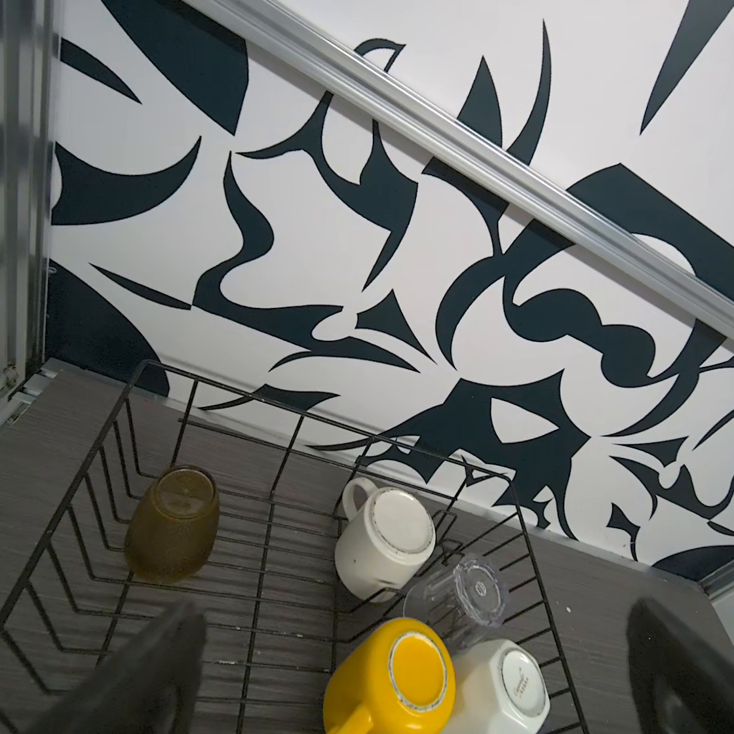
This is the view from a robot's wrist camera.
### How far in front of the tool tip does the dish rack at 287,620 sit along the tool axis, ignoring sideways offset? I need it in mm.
222 mm

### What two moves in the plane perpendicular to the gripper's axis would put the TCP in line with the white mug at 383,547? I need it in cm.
left: 2.2 cm, down: 23.7 cm

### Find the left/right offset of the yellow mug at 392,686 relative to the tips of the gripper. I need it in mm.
left: 10 mm

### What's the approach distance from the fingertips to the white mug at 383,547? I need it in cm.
24.4 cm

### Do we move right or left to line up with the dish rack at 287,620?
left

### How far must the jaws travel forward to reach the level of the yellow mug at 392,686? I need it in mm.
125 mm

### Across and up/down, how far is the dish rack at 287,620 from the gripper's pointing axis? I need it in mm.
left: 118 mm, down: 306 mm

